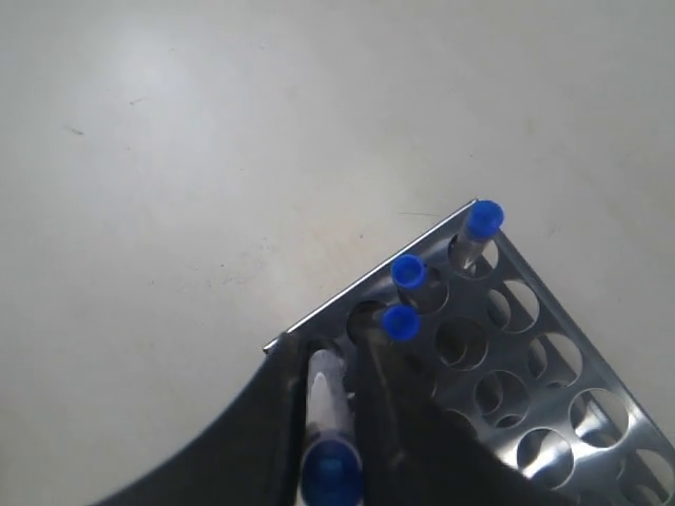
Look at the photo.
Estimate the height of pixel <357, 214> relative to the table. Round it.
0.00 metres
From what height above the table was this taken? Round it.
0.30 metres
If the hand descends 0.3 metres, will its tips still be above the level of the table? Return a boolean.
false
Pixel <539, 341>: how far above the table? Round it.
0.08 metres
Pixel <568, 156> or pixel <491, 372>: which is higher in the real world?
pixel <491, 372>
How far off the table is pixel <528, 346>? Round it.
0.08 metres
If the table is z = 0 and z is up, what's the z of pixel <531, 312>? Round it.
0.08 metres
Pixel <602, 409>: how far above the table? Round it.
0.08 metres
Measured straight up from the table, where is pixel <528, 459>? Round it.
0.08 metres
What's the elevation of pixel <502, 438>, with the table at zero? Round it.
0.08 metres
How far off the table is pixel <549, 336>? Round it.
0.08 metres
